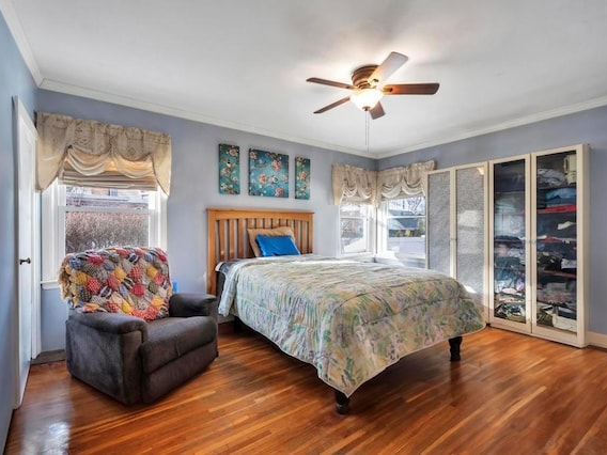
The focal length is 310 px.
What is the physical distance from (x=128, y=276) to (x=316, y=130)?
285 centimetres

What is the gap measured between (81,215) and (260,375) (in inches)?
88.9

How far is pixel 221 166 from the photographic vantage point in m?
3.68

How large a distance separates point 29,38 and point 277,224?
2.93m

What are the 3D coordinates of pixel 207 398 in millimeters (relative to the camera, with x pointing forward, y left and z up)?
(2070, 659, -1176)

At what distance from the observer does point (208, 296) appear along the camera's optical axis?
2656 mm

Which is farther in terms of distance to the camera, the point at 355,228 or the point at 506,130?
the point at 355,228

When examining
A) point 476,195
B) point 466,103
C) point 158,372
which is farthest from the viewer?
point 476,195

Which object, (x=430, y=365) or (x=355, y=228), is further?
(x=355, y=228)

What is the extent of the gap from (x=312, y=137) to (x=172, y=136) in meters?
1.93

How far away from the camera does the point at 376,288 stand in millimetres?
2201

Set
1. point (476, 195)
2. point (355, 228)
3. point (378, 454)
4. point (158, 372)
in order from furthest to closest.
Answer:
point (355, 228) → point (476, 195) → point (158, 372) → point (378, 454)

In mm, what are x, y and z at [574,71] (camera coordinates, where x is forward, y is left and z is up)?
(2612, -2196, 1273)

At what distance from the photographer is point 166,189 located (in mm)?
3193

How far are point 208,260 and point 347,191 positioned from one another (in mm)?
2518

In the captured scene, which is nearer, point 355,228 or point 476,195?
point 476,195

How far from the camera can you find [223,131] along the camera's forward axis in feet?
12.1

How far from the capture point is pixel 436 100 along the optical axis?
318cm

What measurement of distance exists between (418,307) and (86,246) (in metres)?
3.05

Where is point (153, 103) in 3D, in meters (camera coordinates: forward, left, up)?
(3.14, 1.58, 1.30)

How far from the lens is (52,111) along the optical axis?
2669 millimetres

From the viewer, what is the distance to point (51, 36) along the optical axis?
2.00 meters

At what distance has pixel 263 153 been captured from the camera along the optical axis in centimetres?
405
